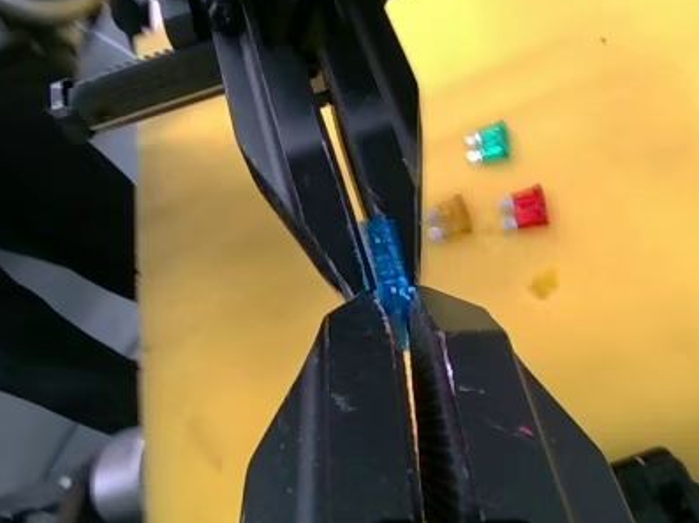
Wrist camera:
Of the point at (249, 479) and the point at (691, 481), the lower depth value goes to the point at (249, 479).
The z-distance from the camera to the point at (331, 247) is 11 centimeters.
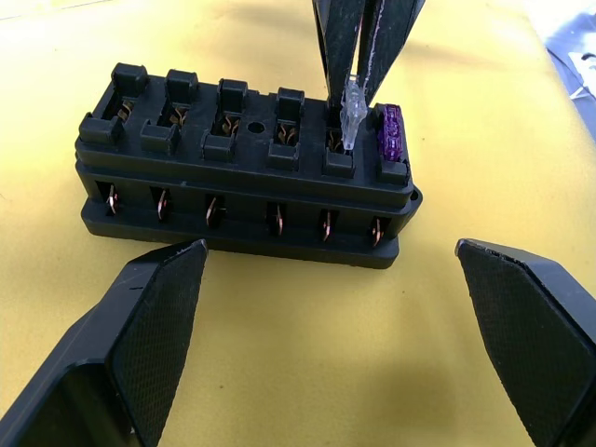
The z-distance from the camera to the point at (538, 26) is 22 centimeters.
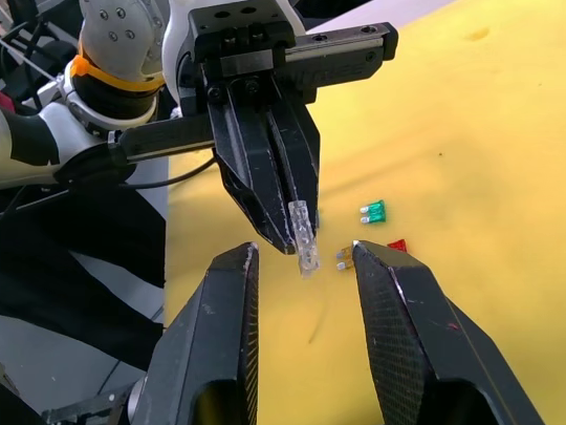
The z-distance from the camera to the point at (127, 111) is 29 centimeters.
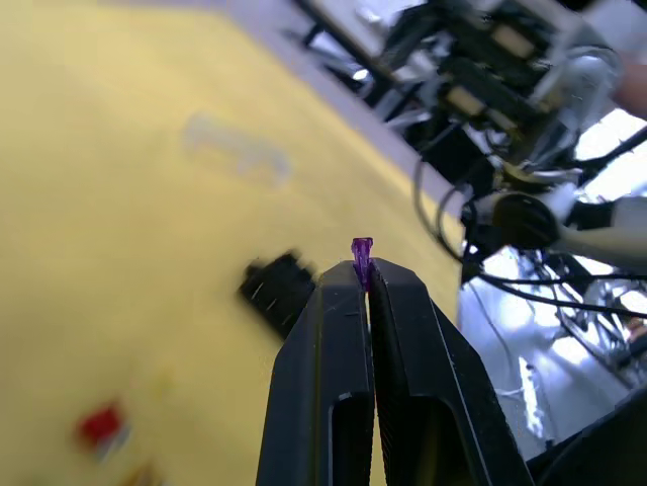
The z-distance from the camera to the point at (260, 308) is 25 centimeters.
